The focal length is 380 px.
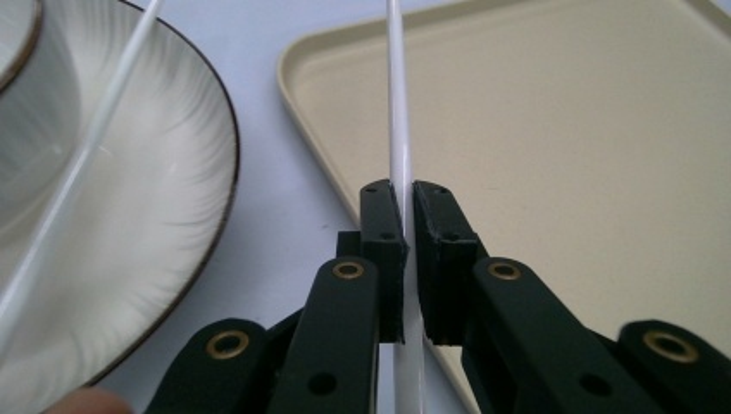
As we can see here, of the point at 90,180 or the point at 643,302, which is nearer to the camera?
the point at 90,180

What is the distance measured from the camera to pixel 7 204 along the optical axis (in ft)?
0.33

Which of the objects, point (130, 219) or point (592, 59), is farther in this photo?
point (592, 59)

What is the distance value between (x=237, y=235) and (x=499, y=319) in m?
0.12

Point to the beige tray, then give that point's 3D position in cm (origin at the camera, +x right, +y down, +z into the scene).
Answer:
[559,130], at (11.6, -4.6, 22.4)

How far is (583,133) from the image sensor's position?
8.92 inches

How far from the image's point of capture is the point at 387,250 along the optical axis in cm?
7.8

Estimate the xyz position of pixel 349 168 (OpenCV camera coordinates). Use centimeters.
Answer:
(-0.8, -1.9, 18.0)

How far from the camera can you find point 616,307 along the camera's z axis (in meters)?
0.17

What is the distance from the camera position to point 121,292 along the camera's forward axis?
0.444 ft

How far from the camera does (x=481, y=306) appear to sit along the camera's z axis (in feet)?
0.23

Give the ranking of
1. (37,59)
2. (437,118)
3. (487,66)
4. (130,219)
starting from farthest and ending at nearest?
(487,66), (437,118), (130,219), (37,59)

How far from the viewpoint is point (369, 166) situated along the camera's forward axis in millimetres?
183

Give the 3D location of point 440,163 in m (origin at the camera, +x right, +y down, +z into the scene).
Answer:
(0.038, -0.023, 0.193)

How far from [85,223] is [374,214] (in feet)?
0.41

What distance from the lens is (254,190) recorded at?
0.17m

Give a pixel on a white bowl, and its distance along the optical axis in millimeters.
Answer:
[21,85], 89 millimeters

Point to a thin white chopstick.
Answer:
[397,104]

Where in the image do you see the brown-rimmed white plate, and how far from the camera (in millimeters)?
(162, 199), 150 millimeters

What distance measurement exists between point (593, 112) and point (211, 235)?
238 mm

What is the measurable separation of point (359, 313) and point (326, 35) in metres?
0.19
